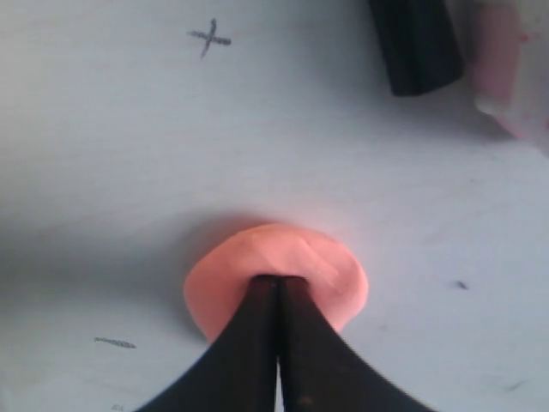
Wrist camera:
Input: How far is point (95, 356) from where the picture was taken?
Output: 15.0 centimeters.
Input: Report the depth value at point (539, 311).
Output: 13.9 centimeters.
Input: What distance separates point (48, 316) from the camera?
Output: 14.2 centimeters.
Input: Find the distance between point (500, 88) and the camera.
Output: 8.9 centimeters.
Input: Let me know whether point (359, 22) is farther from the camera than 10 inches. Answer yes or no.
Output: No.
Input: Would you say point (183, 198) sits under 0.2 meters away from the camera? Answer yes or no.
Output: Yes.
